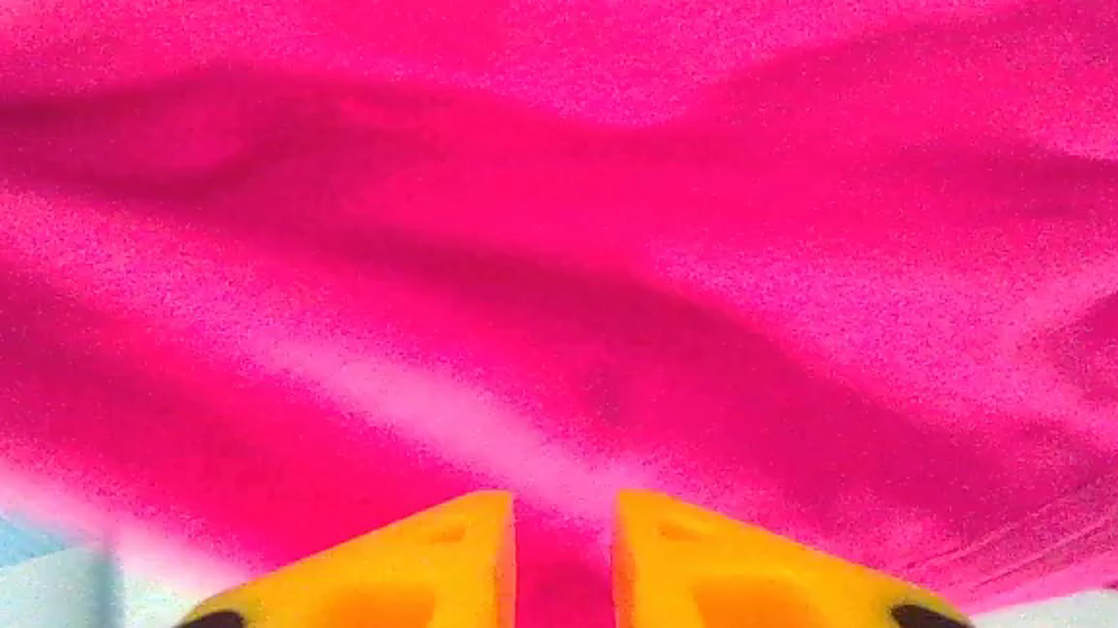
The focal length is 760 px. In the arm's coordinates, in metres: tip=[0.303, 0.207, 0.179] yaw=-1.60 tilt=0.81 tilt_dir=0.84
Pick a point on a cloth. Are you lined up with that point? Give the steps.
Cloth: at (810, 297)
Where the gripper would land if lowered vertically: (868, 392)
Error right in the image ≈ -0.011 m
Error up in the image ≈ 0.024 m
Image right, in the arm's axes = (cos(yaw), sin(yaw)) = (cos(-1.60), sin(-1.60)) = (-0.029, -1.000)
Image up, in the arm's axes = (-sin(yaw), cos(yaw)) = (1.000, -0.029)
Move = error right × image right + error up × image up = -0.011 × (-0.029, -1.000) + 0.024 × (1.000, -0.029) = (0.024, 0.010) m
Goal = tip + move = (0.303, 0.207) + (0.024, 0.010) = (0.327, 0.217) m
Distance to move = √(0.024² + 0.010²) = 0.026 m
Lined up (within 0.02 m)? 0.026 ≥ 0.02, so no
